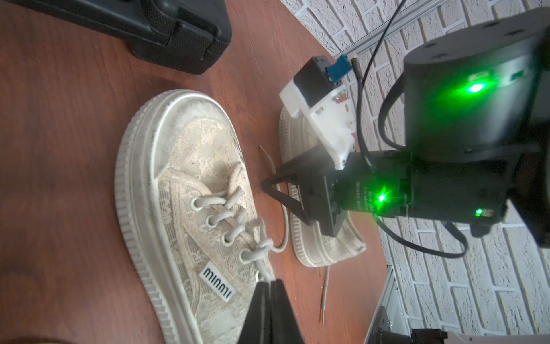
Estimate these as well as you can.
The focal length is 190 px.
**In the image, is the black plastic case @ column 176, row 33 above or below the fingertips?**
above

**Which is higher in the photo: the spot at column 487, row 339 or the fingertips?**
the fingertips

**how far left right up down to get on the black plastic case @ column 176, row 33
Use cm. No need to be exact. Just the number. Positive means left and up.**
7, 11

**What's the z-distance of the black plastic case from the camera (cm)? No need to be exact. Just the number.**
15

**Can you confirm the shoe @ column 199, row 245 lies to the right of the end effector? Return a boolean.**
false

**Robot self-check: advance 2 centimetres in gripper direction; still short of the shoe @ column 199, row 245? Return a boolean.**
true

